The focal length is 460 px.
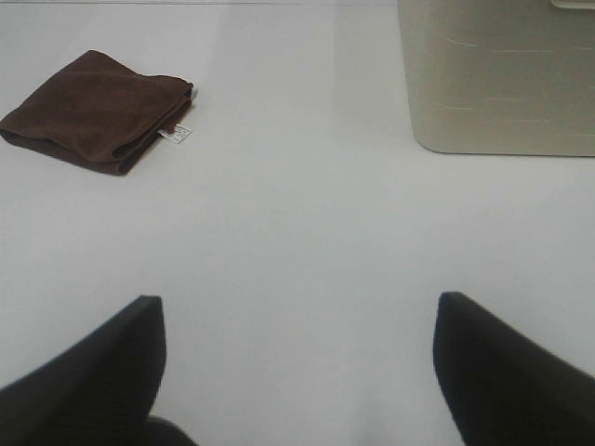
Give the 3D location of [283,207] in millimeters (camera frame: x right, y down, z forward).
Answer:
(-14, 1, 455)

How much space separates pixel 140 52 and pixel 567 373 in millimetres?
649

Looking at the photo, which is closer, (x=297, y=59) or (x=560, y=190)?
(x=560, y=190)

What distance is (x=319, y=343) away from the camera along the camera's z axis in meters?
0.366

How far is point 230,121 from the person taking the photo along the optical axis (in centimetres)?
53.7

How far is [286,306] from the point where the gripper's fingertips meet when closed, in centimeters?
27.2

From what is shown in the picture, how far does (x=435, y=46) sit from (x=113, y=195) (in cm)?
33.5

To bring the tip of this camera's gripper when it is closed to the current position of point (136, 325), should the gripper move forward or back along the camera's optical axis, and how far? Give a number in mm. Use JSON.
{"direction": "back", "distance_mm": 21}

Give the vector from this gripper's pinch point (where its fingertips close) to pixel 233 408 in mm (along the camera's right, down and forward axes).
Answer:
(-46, 114, 217)

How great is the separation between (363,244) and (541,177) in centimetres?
19.9

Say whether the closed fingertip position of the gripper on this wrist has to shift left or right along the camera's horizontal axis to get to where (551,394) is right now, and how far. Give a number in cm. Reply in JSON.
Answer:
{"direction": "right", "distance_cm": 4.0}

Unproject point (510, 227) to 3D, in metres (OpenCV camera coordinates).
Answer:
(0.196, 0.019, 0.431)

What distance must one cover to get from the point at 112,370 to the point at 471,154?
467mm

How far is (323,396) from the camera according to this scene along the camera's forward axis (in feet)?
1.117

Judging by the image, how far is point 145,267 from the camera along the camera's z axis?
0.415m

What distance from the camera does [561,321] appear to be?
371mm

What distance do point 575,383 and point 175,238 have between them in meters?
0.391

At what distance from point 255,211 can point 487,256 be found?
216 millimetres

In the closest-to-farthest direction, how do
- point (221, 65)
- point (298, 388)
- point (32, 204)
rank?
1. point (298, 388)
2. point (32, 204)
3. point (221, 65)

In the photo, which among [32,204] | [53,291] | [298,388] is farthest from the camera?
[32,204]

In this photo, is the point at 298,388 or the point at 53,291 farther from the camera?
the point at 53,291

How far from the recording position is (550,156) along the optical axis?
0.487 meters

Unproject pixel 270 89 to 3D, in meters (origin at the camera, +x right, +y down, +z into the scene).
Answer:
(-0.034, -0.144, 0.573)

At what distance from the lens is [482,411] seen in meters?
0.096

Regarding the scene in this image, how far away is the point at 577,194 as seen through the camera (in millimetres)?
454

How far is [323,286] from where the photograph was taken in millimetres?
397

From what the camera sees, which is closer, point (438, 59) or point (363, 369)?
point (363, 369)
